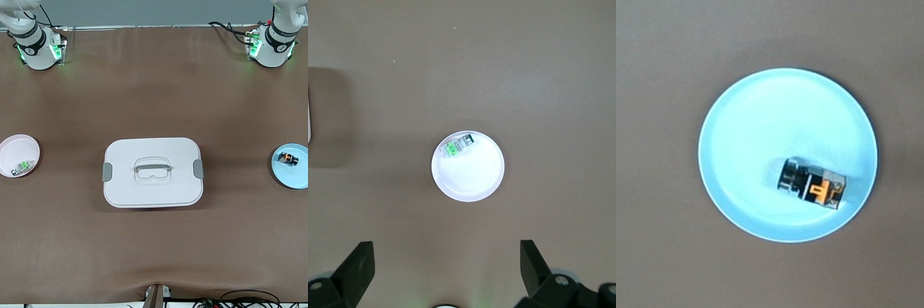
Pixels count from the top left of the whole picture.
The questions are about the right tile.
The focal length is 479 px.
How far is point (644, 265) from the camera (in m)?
0.56
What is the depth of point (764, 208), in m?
0.52
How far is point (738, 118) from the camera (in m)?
0.50
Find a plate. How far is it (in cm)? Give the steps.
Location: (745, 135)
Edges: (698, 155), (878, 155)
Apparent span = 878 - 698 = 180 px
Physical span ~ 18.6 cm
Depth = focal length * physical span / apparent span = 479 * 18.6 / 180 = 49.5 cm
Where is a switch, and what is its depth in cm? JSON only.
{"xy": [813, 183], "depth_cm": 47.5}
